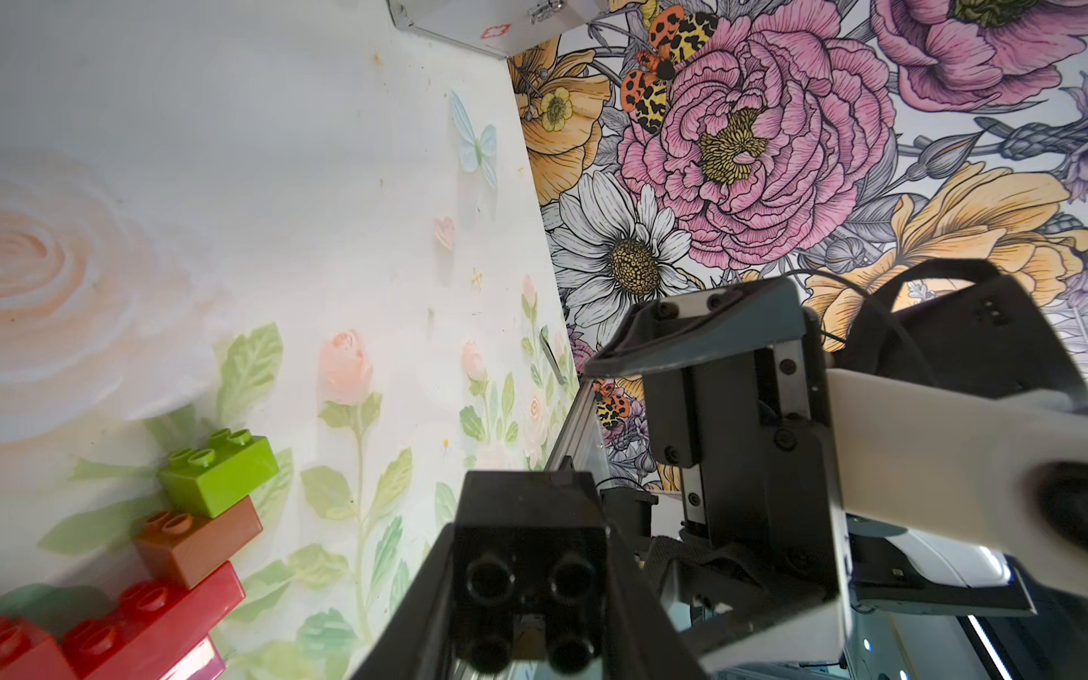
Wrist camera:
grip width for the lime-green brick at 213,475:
28 millimeters
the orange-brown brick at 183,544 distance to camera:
157 millimeters
